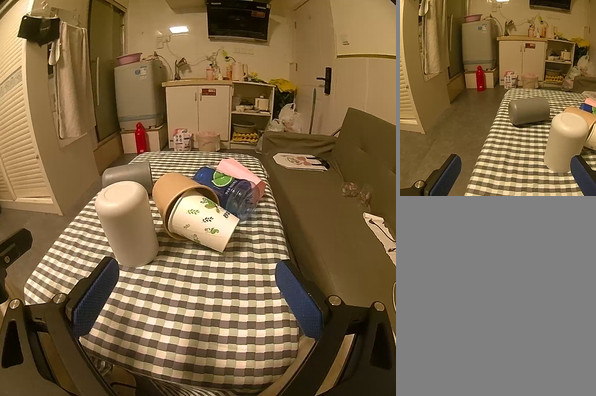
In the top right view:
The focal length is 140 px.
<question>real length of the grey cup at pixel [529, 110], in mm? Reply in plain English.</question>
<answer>The length of the grey cup at pixel [529, 110] is about 112 millimeters.</answer>
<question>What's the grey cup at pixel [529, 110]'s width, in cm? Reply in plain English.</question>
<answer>The real-world width of the grey cup at pixel [529, 110] is close to 6.6 centimeters.</answer>
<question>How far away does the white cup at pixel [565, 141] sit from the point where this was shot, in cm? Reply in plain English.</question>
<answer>Relative to the camera, the white cup at pixel [565, 141] sits at a depth of 20.2 centimeters.</answer>
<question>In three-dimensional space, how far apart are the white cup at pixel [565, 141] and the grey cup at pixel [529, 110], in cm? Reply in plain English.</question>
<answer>The grey cup at pixel [529, 110] lies at a distance from the white cup at pixel [565, 141] of about 16.1 centimeters.</answer>
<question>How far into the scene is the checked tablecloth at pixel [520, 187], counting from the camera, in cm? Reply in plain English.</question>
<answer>The distance between the lens and the checked tablecloth at pixel [520, 187] is 21.4 centimeters.</answer>
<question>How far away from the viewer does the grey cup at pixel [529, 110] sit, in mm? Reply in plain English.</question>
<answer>The camera sees the grey cup at pixel [529, 110] at a depth of 347 millimeters.</answer>
